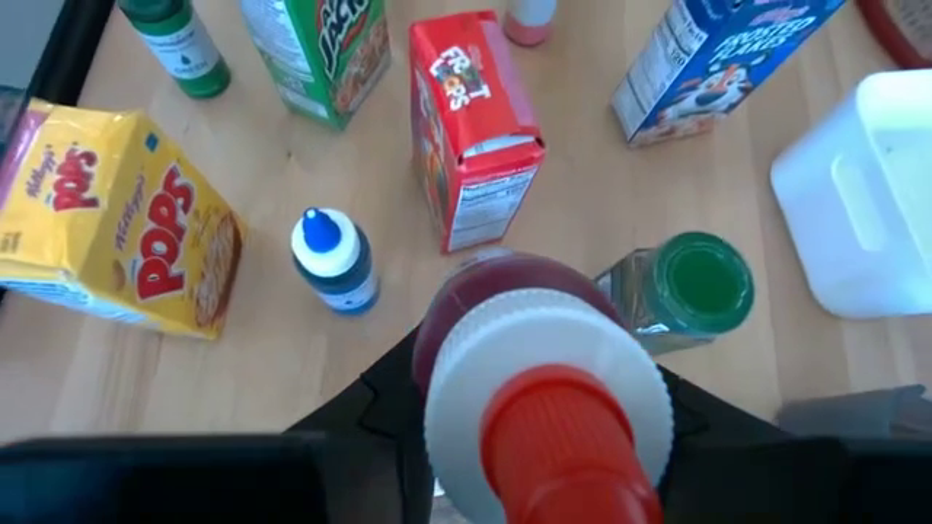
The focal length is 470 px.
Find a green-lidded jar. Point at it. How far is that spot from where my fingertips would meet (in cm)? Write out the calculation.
Where the fingertips would meet: at (509, 339), depth ~ 10.9 cm
Green-lidded jar: at (696, 288), depth ~ 19.6 cm
Ahead = object depth - fingertip depth = 19.6 - 10.9 = 8.7 cm
Right of the fingertips ~ 8.6 cm
Down from the fingertips ~ -0.6 cm
Distance = sqrt(ahead**2 + right**2 + down**2) = sqrt(8.7**2 + 8.6**2 + (-0.6)**2) = 12.2 cm
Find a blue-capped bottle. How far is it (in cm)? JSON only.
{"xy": [334, 261], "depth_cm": 20.2}
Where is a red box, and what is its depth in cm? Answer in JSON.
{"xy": [469, 130], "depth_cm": 18.6}
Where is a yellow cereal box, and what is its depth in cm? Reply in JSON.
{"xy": [120, 219], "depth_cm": 18.1}
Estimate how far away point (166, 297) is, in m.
0.219
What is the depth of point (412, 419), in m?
0.066
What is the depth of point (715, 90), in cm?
29.2
